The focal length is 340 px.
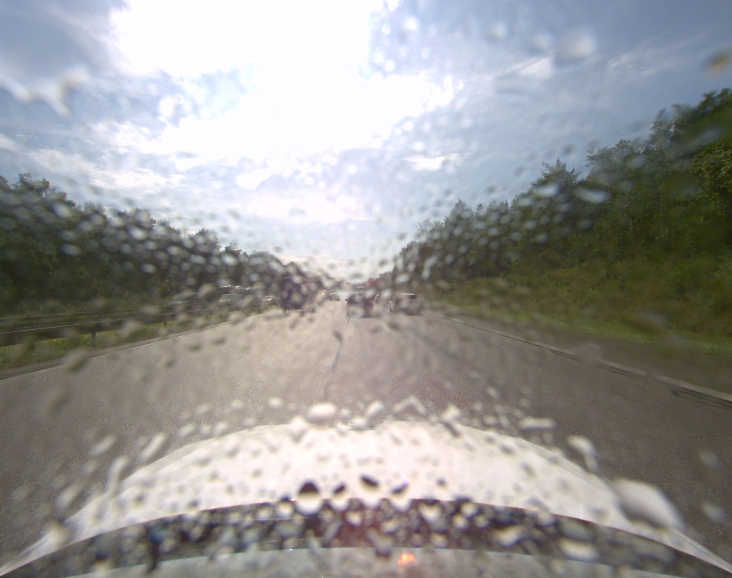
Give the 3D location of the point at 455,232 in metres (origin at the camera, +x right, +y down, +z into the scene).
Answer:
(14.26, -8.95, 55.80)

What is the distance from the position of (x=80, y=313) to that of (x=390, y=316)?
107 feet

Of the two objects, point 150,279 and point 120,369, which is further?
point 150,279

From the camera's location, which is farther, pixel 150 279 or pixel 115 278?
pixel 150 279

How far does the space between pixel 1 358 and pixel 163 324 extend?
6.77 metres

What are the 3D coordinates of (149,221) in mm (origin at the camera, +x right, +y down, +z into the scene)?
(-39214, -12066, 60487)

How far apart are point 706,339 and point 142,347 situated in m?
17.2

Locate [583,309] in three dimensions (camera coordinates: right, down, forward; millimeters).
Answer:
(10958, 1009, 17834)

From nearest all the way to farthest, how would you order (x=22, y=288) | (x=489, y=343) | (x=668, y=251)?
1. (x=489, y=343)
2. (x=668, y=251)
3. (x=22, y=288)

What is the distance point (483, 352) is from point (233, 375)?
5.87 meters

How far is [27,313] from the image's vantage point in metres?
31.4

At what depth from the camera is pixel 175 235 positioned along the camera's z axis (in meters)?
68.5

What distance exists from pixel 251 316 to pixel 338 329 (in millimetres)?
10735

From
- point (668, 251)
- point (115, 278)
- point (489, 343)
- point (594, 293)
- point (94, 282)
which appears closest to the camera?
point (489, 343)

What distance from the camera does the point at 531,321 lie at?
1706cm

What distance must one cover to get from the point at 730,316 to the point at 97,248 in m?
70.7

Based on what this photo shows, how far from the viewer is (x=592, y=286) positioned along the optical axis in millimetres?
19861

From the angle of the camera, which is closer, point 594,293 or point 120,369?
point 120,369

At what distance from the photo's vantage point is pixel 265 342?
1054cm

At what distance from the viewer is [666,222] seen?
18.5m

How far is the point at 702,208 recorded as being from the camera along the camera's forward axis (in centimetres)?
1625

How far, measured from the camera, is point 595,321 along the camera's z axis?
16337mm

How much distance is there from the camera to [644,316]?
14.1 metres
